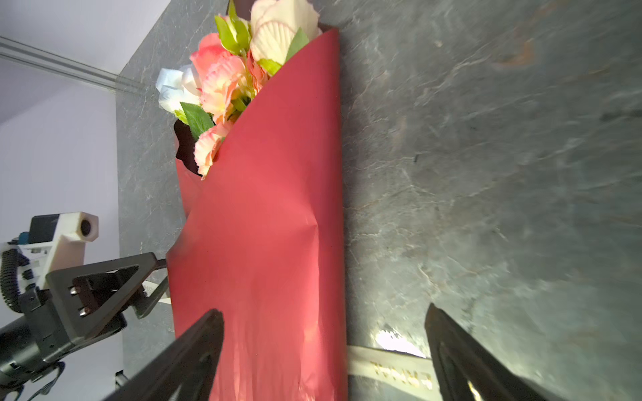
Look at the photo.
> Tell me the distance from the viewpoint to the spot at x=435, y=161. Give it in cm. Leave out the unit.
16
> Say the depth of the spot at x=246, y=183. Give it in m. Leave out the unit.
0.18
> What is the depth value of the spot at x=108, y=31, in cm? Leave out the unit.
49
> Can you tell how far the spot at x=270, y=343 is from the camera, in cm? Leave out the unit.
18
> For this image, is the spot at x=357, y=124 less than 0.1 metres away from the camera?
nope
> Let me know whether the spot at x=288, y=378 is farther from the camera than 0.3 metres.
nope
